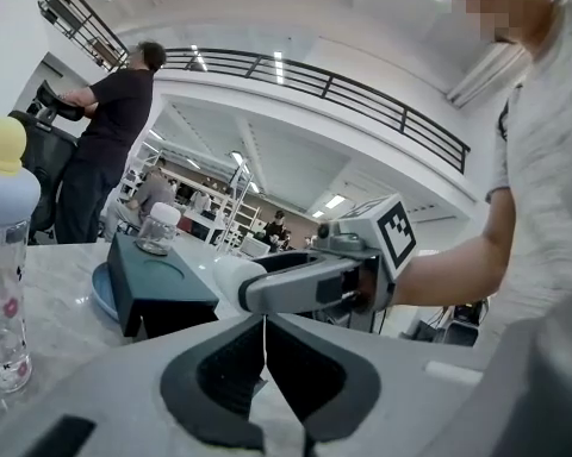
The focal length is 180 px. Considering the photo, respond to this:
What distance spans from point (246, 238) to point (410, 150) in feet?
9.365

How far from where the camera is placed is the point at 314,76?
2475 mm

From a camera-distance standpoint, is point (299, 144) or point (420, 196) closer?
point (420, 196)

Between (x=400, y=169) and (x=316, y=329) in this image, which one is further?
(x=400, y=169)

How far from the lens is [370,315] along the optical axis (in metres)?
0.174

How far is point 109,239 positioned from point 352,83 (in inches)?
165.50

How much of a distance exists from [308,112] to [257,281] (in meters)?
2.743

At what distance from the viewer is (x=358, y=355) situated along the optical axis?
0.057 m

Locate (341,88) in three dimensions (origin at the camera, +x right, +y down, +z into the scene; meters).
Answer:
(0.963, -2.281, 2.487)

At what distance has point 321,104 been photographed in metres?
2.234

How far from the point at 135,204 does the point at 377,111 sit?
3.635 m

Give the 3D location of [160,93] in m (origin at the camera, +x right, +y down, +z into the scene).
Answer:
(-2.190, -2.475, 2.300)

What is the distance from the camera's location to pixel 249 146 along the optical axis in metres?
3.747

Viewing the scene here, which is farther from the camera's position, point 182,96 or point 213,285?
point 182,96

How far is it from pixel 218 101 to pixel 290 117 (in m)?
1.159

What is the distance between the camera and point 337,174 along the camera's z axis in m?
3.632

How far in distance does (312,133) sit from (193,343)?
2690 mm

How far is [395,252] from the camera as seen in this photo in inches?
6.19

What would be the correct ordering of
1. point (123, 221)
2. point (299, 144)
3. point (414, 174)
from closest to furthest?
point (123, 221) < point (414, 174) < point (299, 144)

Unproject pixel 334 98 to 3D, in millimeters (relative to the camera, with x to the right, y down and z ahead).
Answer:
(813, -2066, 2483)

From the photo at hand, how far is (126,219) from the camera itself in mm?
1503

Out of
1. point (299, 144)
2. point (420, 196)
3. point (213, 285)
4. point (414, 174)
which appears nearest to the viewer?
point (213, 285)

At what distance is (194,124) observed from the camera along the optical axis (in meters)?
3.717
